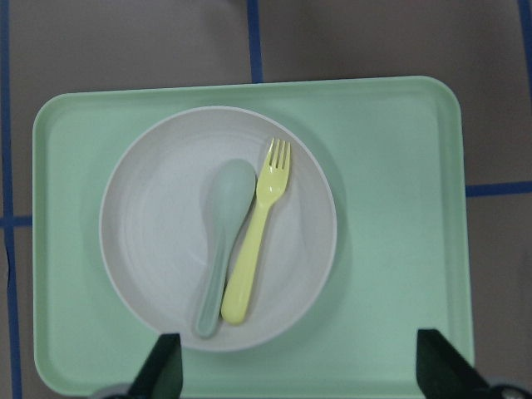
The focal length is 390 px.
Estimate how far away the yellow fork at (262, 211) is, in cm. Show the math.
Physical span ≈ 16.0 cm
Edges: (228, 321), (284, 141)
Apparent span = √((284 − 228)² + (321 − 141)²) = 189 px
Distance from the camera = focal length × physical span / apparent span = 390 × 16.0 / 189 = 33.0 cm
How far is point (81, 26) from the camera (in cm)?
36.5
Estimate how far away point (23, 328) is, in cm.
35.5
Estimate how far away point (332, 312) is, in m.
0.331
